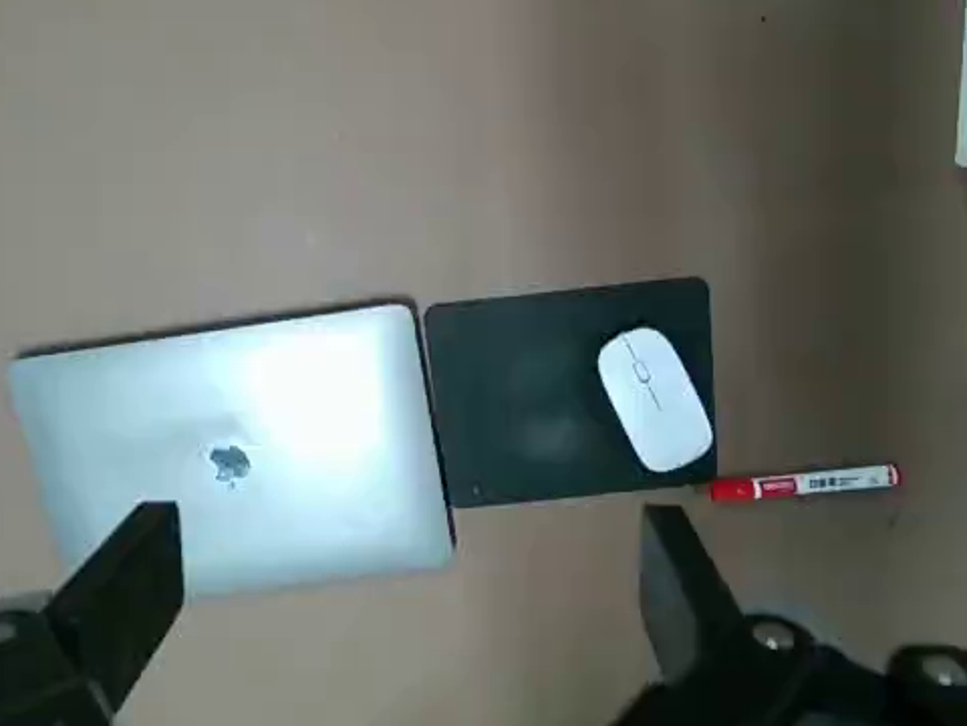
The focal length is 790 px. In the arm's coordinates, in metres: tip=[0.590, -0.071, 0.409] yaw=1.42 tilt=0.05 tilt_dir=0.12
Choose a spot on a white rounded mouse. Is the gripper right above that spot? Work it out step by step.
White rounded mouse: pixel (649, 390)
Going straight down, the gripper lands at: (449, 231)
Gap right in the picture ~ 0.142 m
Gap up in the picture ~ -0.112 m
Picture right, in the arm's axes = (cos(yaw), sin(yaw)) = (cos(1.42), sin(1.42)) = (0.150, 0.989)
Picture up, in the arm's axes = (-sin(yaw), cos(yaw)) = (-0.989, 0.150)
Move = gap right * picture right + gap up * picture up = 0.142 * (0.150, 0.989) + (-0.112) * (-0.989, 0.150) = (0.132, 0.124) m
Target = tip + move = (0.590, -0.071) + (0.132, 0.124) = (0.722, 0.053) m
Length of the move = sqrt(0.132**2 + 0.124**2) = 0.181 m
Lined up (within 0.02 m)? 0.181 >= 0.02, so no
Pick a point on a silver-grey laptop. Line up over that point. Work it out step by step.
Silver-grey laptop: pixel (283, 430)
Going straight down, the gripper lands at: (449, 231)
Gap right in the picture ~ -0.124 m
Gap up in the picture ~ -0.147 m
Picture right, in the arm's axes = (cos(yaw), sin(yaw)) = (cos(1.42), sin(1.42)) = (0.150, 0.989)
Picture up, in the arm's axes = (-sin(yaw), cos(yaw)) = (-0.989, 0.150)
Move = gap right * picture right + gap up * picture up = -0.124 * (0.150, 0.989) + (-0.147) * (-0.989, 0.150) = (0.127, -0.145) m
Target = tip + move = (0.590, -0.071) + (0.127, -0.145) = (0.717, -0.216) m
Length of the move = sqrt(0.127**2 + (-0.145)**2) = 0.193 m
Lined up to begin with (within 0.02 m)? 0.193 >= 0.02, so no
